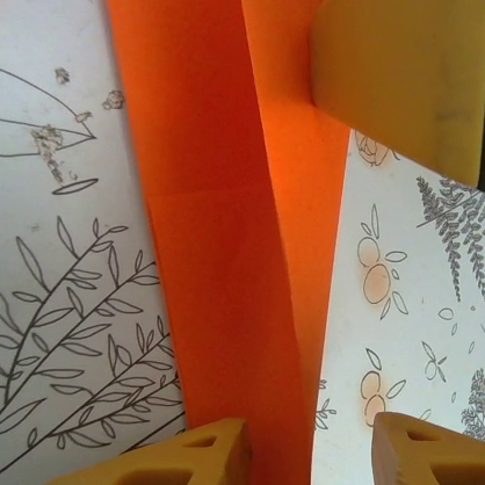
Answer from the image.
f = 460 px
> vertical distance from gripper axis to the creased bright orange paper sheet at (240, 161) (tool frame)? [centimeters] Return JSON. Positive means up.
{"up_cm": 5.3}
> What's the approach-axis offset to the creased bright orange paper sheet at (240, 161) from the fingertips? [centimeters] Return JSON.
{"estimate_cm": 1.6}
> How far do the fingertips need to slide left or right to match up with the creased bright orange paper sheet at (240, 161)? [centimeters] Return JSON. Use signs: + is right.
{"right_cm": -1.3}
